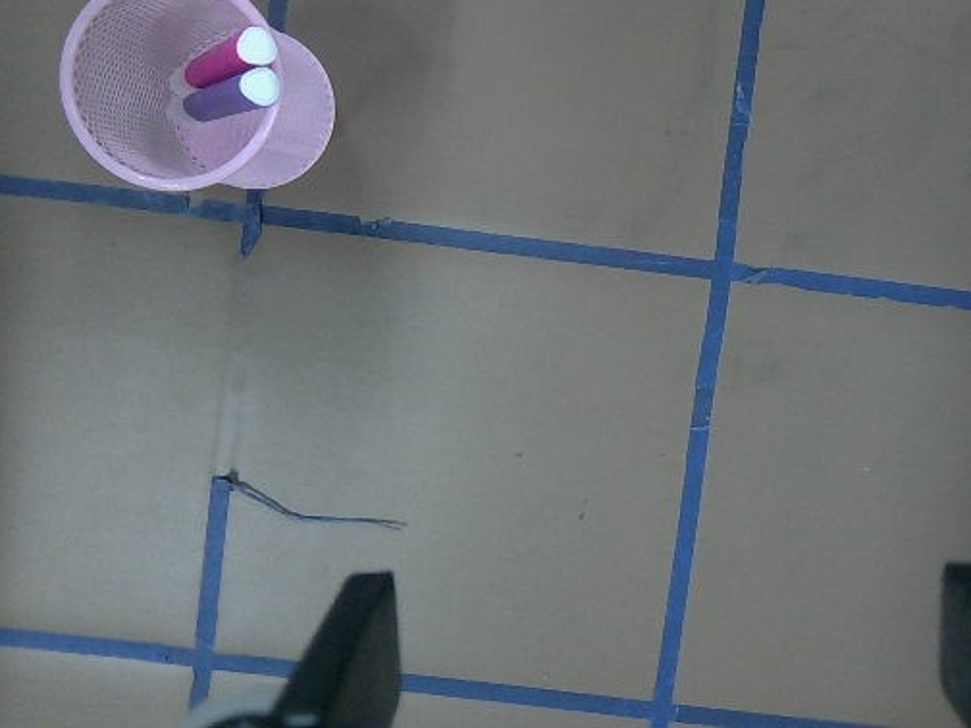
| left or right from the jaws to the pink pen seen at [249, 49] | left |
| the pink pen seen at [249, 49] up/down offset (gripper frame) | up 4.8 in |
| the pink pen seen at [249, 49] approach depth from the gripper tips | 8.3 in |
